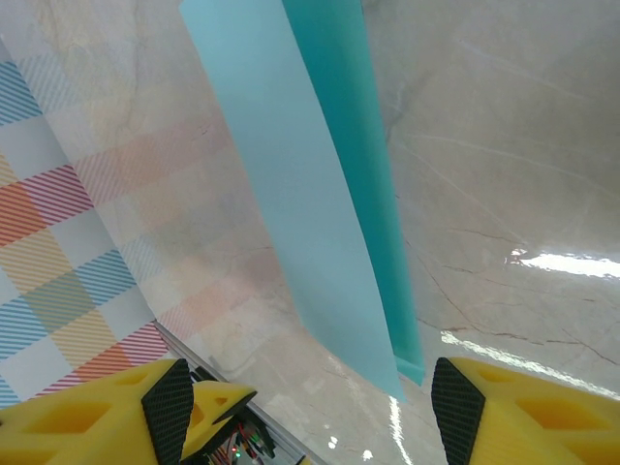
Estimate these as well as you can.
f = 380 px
lateral delta fingertips to the pale turquoise paper seen at (244, 41)
In centimetres, please. Left by 2.8 centimeters
Up or down in my own frame, to aim at the pale turquoise paper seen at (244, 41)? Up
i need the depth for the pale turquoise paper seen at (244, 41)
In centimetres, please. 16.4 centimeters
